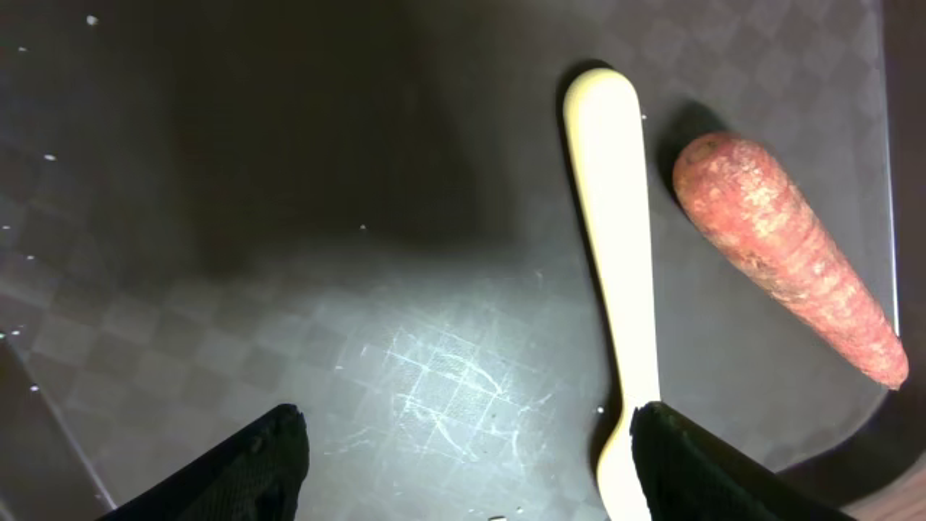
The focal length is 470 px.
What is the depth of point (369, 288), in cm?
13.8
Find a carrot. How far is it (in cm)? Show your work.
Position in the image: (741, 200)
Opposite edges: (768, 291), (827, 232)
Apparent size = √((827 − 768)² + (291 − 232)²) = 83 px
Real size ≈ 2.3 cm
Distance from the camera = focal length × real size ÷ apparent size = 470 × 2.3 ÷ 83 = 13.0 cm
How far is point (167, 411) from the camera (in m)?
0.135
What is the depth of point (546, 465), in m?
0.162
